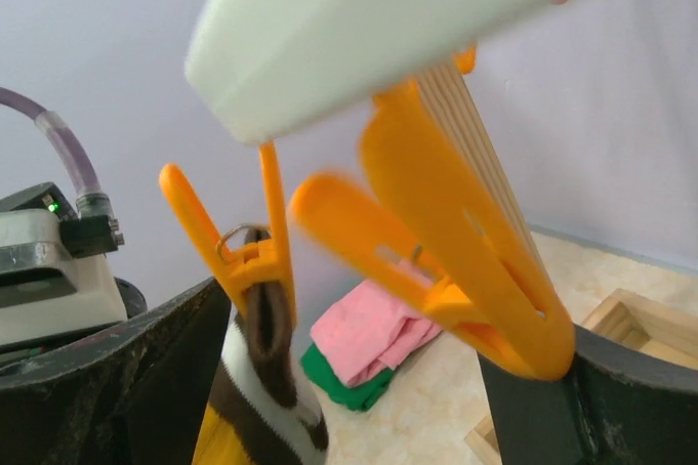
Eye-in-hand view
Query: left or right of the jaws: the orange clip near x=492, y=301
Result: right
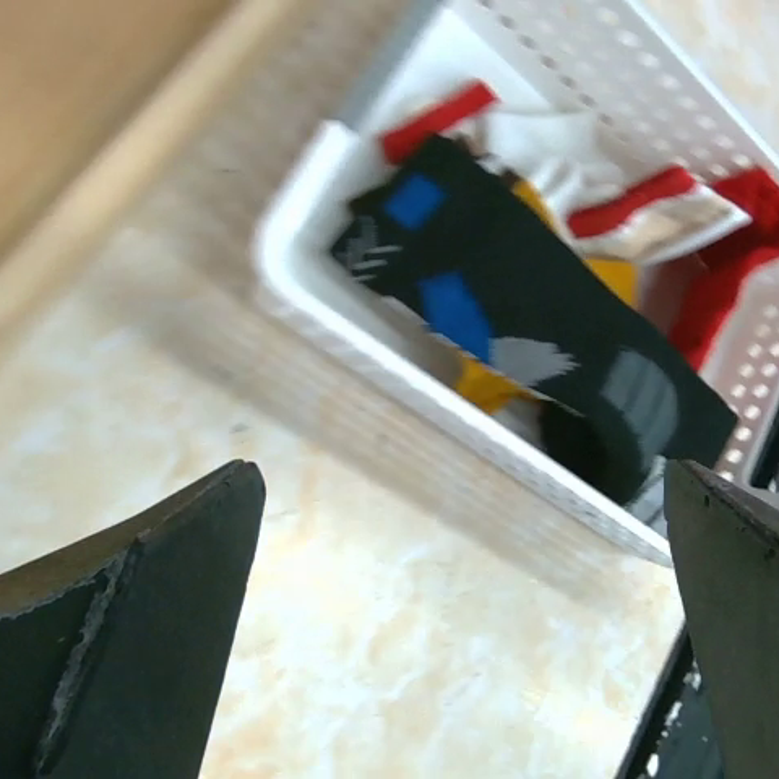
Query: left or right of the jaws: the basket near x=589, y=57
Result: right
